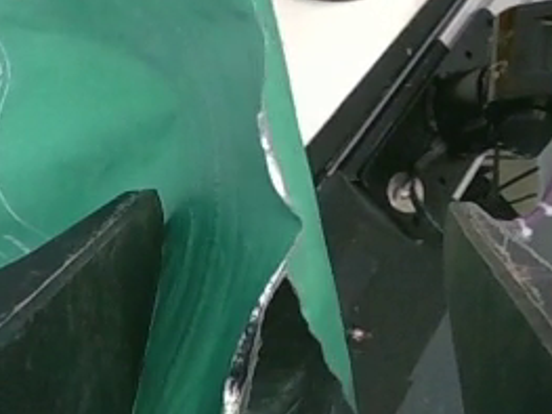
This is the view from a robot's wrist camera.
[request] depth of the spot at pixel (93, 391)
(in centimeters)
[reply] 11.4
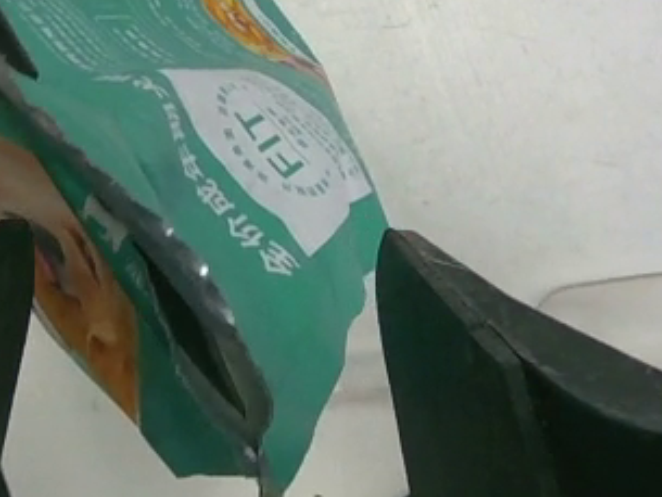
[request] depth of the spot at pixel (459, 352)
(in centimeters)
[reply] 10.6
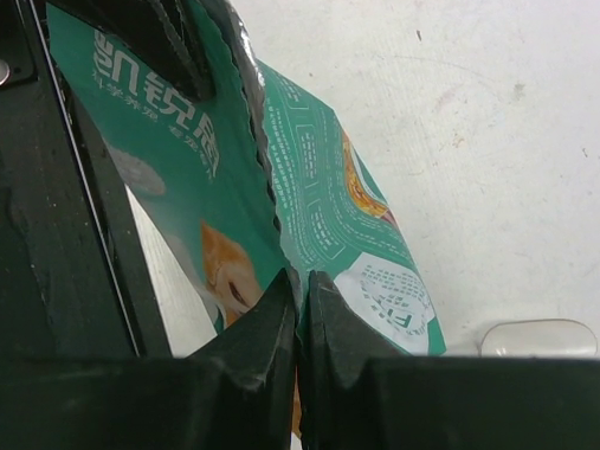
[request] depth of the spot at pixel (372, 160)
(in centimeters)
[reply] 49.1
